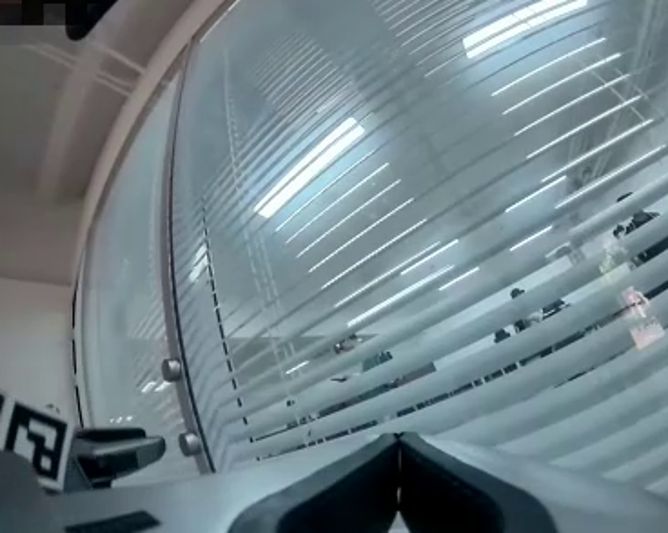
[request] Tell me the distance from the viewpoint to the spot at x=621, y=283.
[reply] 10.0 cm
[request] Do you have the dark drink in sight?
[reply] no
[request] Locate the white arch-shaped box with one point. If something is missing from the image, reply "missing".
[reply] missing
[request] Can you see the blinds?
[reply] yes
